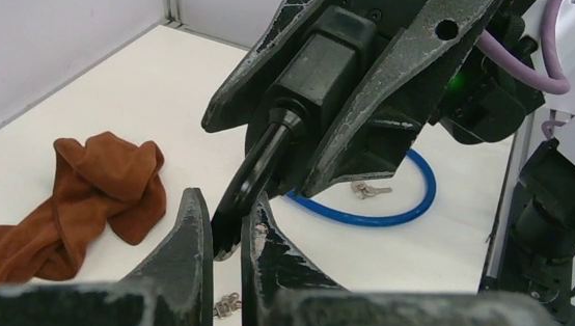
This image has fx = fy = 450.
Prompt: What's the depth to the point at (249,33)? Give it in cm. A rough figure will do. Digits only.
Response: 95

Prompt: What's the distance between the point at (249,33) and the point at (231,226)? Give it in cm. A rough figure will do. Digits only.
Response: 89

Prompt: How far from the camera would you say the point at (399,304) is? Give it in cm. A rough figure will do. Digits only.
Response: 4

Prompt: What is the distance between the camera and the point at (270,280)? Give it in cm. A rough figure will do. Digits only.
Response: 8

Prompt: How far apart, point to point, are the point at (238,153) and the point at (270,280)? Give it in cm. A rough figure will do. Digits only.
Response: 59

